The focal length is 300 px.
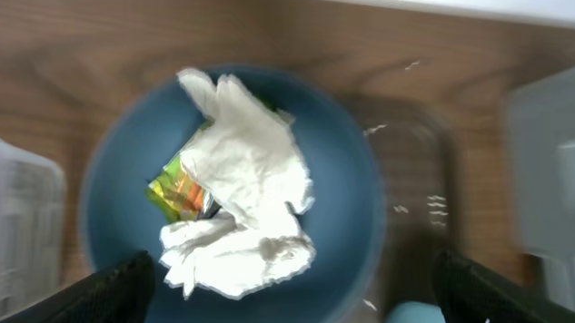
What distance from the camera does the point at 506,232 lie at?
0.277 m

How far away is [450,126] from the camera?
285mm

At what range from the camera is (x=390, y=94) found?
0.279 metres

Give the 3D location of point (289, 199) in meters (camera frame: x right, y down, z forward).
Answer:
(0.001, 0.026, 0.207)

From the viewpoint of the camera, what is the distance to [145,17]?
0.253 meters

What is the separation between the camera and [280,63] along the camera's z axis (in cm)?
26.6

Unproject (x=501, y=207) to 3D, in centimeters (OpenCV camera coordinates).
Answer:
(20.8, 4.5, 28.1)

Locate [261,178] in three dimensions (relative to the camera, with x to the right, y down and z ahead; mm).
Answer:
(-17, 11, 196)

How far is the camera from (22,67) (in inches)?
9.10

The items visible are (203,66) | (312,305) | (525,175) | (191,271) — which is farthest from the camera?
(525,175)

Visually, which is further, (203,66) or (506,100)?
(506,100)

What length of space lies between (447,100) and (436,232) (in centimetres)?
13.0

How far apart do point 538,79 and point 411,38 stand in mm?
152

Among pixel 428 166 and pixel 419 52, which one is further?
pixel 419 52

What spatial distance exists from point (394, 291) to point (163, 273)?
0.185 meters

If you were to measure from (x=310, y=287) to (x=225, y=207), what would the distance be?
0.092 meters

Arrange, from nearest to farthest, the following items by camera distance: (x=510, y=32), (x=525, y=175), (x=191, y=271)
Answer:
(x=191, y=271) < (x=525, y=175) < (x=510, y=32)

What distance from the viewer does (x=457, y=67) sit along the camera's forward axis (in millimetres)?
297

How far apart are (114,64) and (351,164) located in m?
0.209

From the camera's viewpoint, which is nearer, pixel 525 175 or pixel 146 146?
pixel 146 146

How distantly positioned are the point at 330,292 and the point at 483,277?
0.519 feet

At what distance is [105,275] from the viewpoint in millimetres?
77

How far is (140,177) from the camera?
0.681 ft
